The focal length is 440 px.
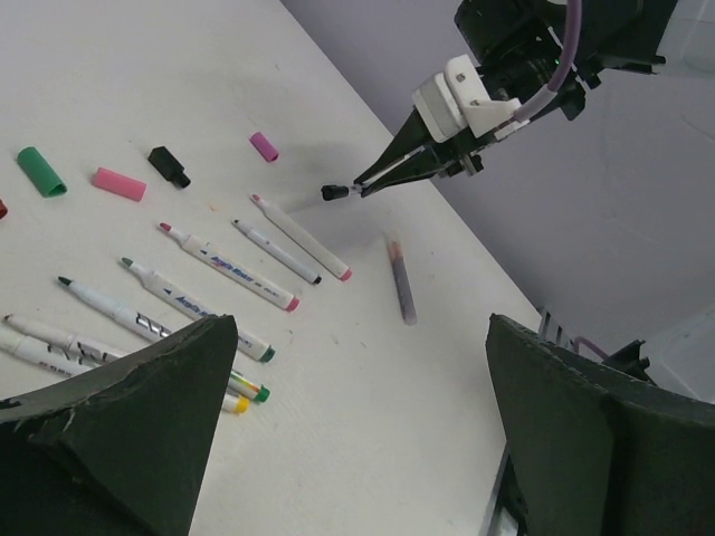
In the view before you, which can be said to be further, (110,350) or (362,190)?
(362,190)

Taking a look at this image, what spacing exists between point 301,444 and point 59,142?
25.4 cm

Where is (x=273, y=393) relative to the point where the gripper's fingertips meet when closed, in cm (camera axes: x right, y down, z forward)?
(-5.6, 6.1, 13.7)

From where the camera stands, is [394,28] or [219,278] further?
[394,28]

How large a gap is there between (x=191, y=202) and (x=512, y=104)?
0.796 feet

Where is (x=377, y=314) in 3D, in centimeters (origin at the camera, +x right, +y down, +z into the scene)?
(1.7, 3.9, 40.6)

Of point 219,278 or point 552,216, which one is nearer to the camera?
point 219,278

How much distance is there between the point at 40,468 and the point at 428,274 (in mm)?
470

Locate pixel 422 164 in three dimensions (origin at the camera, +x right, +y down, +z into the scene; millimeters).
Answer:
(56, -94, 382)

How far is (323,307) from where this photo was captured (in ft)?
1.194

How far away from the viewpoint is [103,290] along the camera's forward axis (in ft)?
0.821

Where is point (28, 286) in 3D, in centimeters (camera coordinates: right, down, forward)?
(-17.2, 0.7, 22.5)

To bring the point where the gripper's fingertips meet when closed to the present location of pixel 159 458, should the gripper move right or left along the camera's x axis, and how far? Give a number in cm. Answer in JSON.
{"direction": "left", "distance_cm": 4.4}

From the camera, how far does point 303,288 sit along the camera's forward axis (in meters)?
0.361

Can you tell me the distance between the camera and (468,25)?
14.88 inches

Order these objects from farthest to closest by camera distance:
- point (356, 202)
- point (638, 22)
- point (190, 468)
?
1. point (356, 202)
2. point (638, 22)
3. point (190, 468)

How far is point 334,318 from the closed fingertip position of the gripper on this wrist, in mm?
218

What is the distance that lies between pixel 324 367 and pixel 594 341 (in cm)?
54.8

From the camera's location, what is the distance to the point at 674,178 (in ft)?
1.877

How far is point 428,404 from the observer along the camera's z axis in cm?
38.1

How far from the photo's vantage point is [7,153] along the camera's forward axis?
25.9 centimetres

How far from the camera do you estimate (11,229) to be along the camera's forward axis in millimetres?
236

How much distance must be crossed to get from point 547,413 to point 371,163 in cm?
51.6

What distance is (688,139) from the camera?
21.65 inches

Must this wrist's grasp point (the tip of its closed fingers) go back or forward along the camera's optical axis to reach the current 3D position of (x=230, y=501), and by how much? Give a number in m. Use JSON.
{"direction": "forward", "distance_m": 0.082}

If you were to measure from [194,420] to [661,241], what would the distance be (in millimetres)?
681

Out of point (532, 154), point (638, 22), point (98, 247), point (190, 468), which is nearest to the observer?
point (190, 468)
